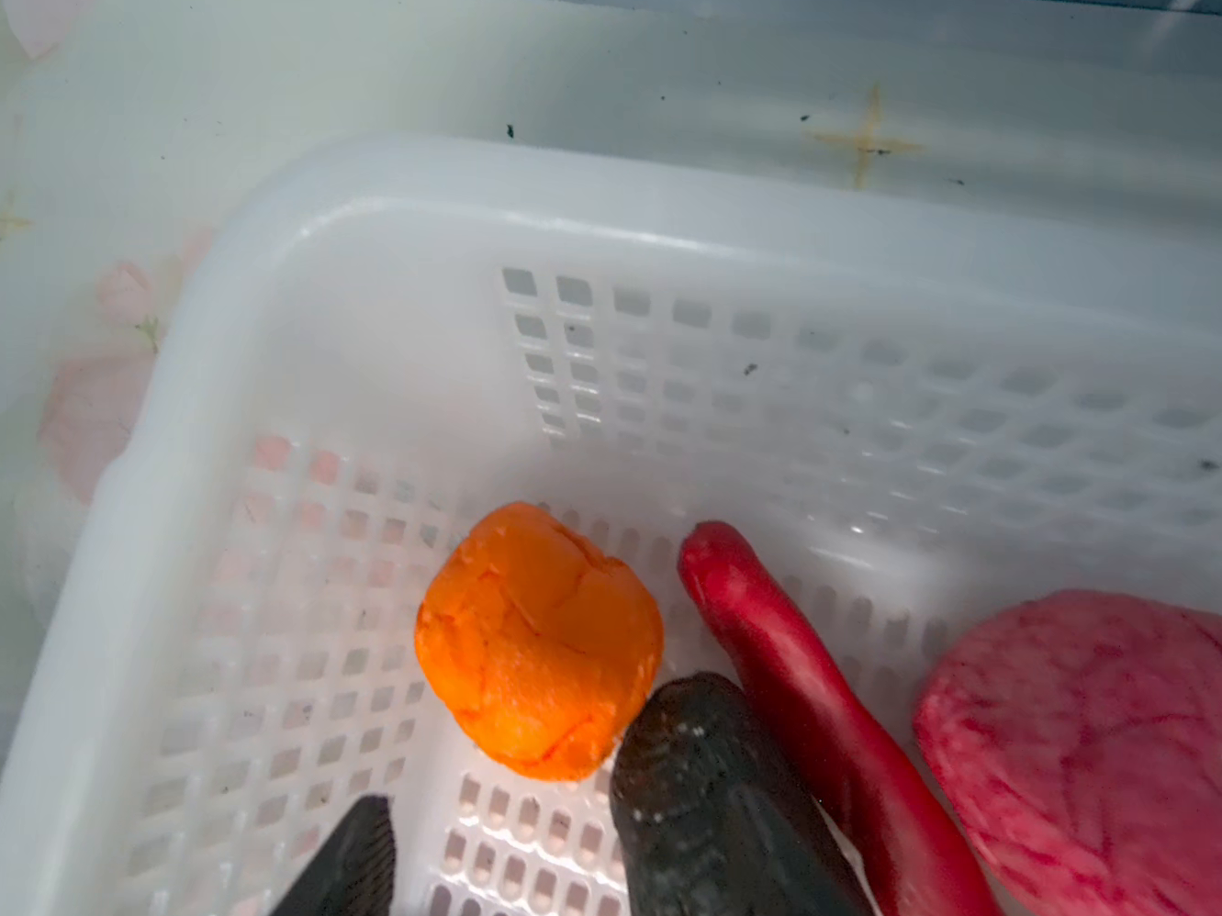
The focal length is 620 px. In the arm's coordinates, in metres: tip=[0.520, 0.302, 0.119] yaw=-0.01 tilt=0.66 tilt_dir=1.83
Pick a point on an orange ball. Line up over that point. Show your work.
Orange ball: pixel (538, 638)
Spot straight below the gripper: (582, 751)
Error right in the picture ≈ -0.009 m
Error up in the picture ≈ 0.023 m
Picture right, in the arm's axes = (cos(yaw), sin(yaw)) = (cos(-0.01), sin(-0.01)) = (1.000, -0.010)
Picture up, in the arm's axes = (-sin(yaw), cos(yaw)) = (0.010, 1.000)
Move = error right × picture right + error up × picture up = -0.009 × (1.000, -0.010) + 0.023 × (0.010, 1.000) = (-0.009, 0.023) m
New position = tip + move = (0.520, 0.302) + (-0.009, 0.023) = (0.511, 0.325) m
Length of the move = √((-0.009)² + 0.023²) = 0.025 m
Already lined up (within 0.02 m)? 0.025 ≥ 0.02, so no
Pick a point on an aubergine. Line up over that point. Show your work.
Aubergine: pixel (746, 898)
Spot straight below the gripper: (582, 751)
Error right in the picture ≈ 0.029 m
Error up in the picture ≈ -0.006 m
Picture right, in the arm's axes = (cos(yaw), sin(yaw)) = (cos(-0.01), sin(-0.01)) = (1.000, -0.010)
Picture up, in the arm's axes = (-sin(yaw), cos(yaw)) = (0.010, 1.000)
Move = error right × picture right + error up × picture up = 0.029 × (1.000, -0.010) + (-0.006) × (0.010, 1.000) = (0.029, -0.006) m
New position = tip + move = (0.520, 0.302) + (0.029, -0.006) = (0.549, 0.296) m
Length of the move = √(0.029² + (-0.006)²) = 0.030 m
Already lined up (within 0.02 m)? 0.030 ≥ 0.02, so no
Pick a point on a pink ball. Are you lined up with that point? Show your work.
Pink ball: pixel (1150, 760)
Spot straight below the gripper: (582, 751)
Error right in the picture ≈ 0.101 m
Error up in the picture ≈ 0.005 m
Picture right, in the arm's axes = (cos(yaw), sin(yaw)) = (cos(-0.01), sin(-0.01)) = (1.000, -0.010)
Picture up, in the arm's axes = (-sin(yaw), cos(yaw)) = (0.010, 1.000)
Move = error right × picture right + error up × picture up = 0.101 × (1.000, -0.010) + 0.005 × (0.010, 1.000) = (0.101, 0.004) m
New position = tip + move = (0.520, 0.302) + (0.101, 0.004) = (0.621, 0.306) m
Length of the move = √(0.101² + 0.004²) = 0.101 m
Lined up (within 0.02 m)? 0.101 ≥ 0.02, so no
